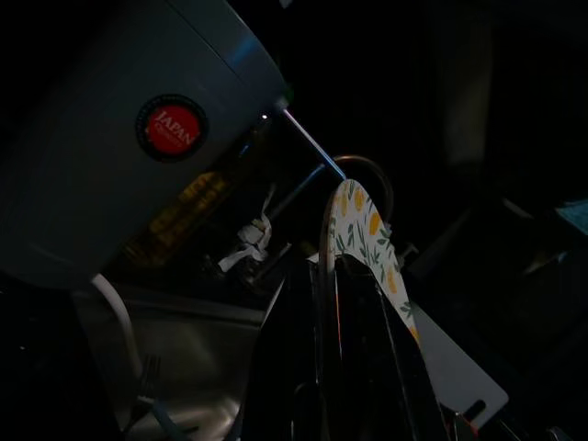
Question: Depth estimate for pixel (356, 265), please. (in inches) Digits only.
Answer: 3.9

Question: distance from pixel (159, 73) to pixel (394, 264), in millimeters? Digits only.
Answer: 190

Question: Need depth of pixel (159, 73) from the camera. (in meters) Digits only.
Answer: 0.232

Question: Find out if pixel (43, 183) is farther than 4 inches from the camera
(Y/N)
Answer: Y.

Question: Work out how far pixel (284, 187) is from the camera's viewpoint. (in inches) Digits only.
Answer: 22.7

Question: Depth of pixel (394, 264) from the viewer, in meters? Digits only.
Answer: 0.227

